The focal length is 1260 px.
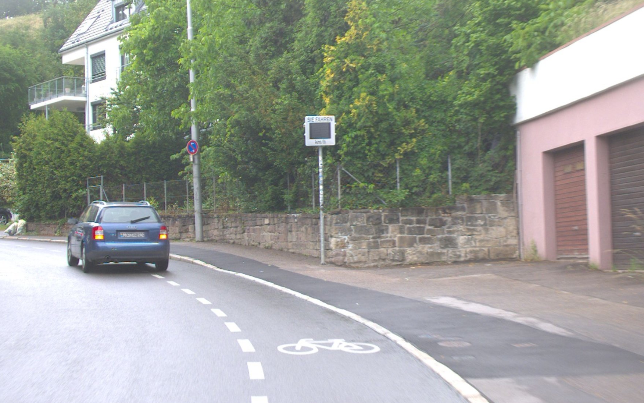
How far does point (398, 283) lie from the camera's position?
69.6 feet

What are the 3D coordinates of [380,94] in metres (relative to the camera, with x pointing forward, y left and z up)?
(26.74, -1.25, 2.25)

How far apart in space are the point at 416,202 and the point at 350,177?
1.56m

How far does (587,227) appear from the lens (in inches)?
919

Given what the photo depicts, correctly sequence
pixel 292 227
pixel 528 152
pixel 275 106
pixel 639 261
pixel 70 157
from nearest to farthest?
1. pixel 639 261
2. pixel 528 152
3. pixel 275 106
4. pixel 292 227
5. pixel 70 157

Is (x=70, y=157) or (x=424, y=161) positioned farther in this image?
(x=70, y=157)

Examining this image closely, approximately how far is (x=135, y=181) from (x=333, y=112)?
21.2 m

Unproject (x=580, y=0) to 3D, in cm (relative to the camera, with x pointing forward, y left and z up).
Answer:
(2555, -522, 403)

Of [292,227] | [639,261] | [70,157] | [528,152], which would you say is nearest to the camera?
[639,261]

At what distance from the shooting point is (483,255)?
26318 millimetres

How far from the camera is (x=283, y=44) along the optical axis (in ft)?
106

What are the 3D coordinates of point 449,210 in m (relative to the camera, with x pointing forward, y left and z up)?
(26.55, -2.69, -0.19)

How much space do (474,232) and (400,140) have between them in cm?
252

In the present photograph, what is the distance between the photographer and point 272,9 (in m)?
37.8

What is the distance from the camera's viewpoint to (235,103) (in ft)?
101

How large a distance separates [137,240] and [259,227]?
855cm

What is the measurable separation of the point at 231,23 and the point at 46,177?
1646 cm

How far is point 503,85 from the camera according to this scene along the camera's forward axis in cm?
2617

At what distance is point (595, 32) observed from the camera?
23.8 metres

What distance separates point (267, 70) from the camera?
3000cm

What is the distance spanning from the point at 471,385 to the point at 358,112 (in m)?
17.4

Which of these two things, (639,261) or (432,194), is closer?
(639,261)

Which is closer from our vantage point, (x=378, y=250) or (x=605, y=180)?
(x=605, y=180)
